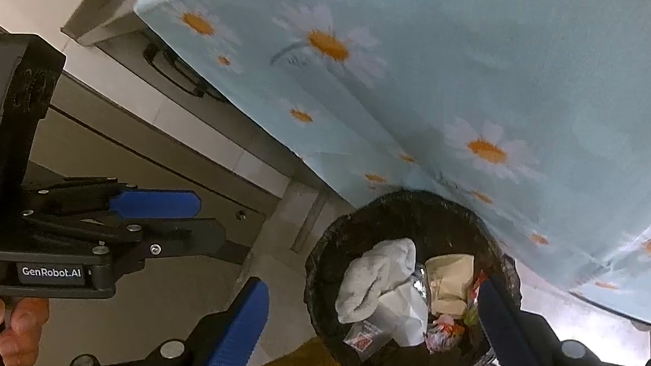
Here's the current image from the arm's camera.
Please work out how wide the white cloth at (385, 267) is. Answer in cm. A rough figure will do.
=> 6 centimeters.
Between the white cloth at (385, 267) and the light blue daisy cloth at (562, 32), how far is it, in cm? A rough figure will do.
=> 39 centimeters.
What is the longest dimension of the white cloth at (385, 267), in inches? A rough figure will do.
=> 5 inches.
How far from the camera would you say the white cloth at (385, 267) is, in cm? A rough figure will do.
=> 44 centimeters.
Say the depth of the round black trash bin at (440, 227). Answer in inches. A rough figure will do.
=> 17 inches.
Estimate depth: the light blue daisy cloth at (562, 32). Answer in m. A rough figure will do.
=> 0.07 meters.
